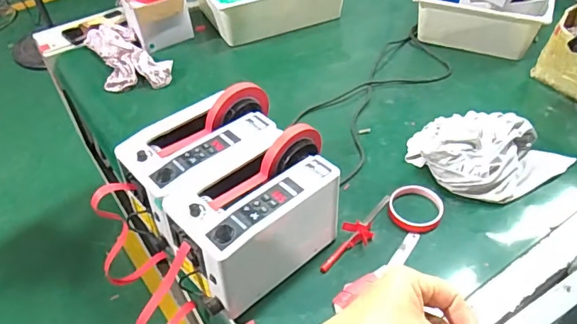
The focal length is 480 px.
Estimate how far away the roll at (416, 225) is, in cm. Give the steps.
Edge pixels: (387, 208), (444, 208)
Actual span ≈ 9.1 cm
Apparent span = 444 − 387 = 57 px
Depth = focal length × actual span / apparent span = 480 × 9.1 / 57 = 76.6 cm
